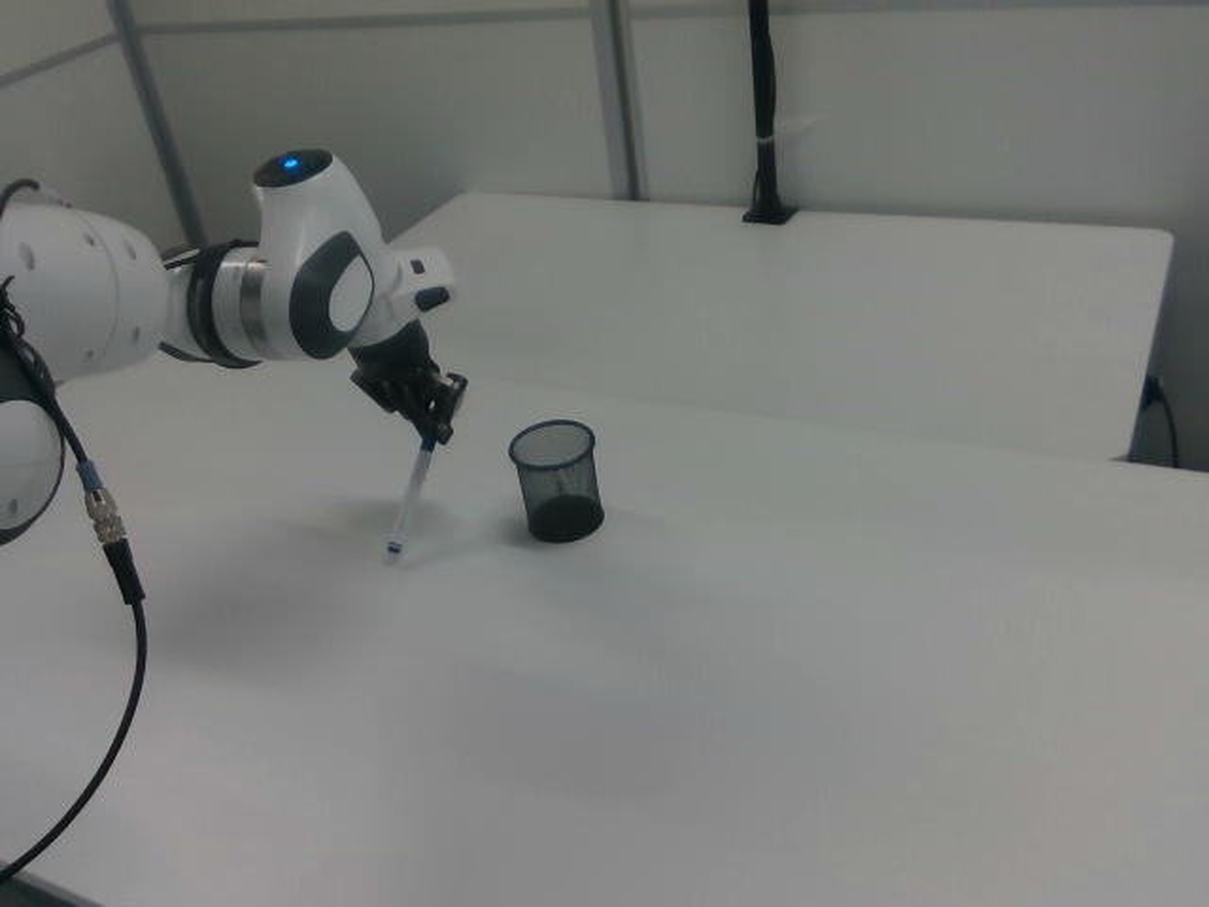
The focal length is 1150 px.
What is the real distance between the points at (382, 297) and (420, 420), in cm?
20.6
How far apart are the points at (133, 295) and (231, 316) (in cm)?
21.8
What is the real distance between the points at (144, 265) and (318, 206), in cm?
23.9
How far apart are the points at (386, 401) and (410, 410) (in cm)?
2.7
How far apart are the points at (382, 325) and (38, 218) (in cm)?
40.2
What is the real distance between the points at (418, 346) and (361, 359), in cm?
5.6
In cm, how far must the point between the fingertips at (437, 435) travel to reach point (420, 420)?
2.8
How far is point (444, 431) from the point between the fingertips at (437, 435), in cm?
3.0
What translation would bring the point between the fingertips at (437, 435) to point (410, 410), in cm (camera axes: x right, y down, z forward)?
-2.3, -2.5, -3.4
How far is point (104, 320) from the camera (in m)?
0.71
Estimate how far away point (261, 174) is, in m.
0.97
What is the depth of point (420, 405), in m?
1.17
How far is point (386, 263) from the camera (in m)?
1.04
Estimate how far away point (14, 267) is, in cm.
64.9
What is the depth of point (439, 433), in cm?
121.4
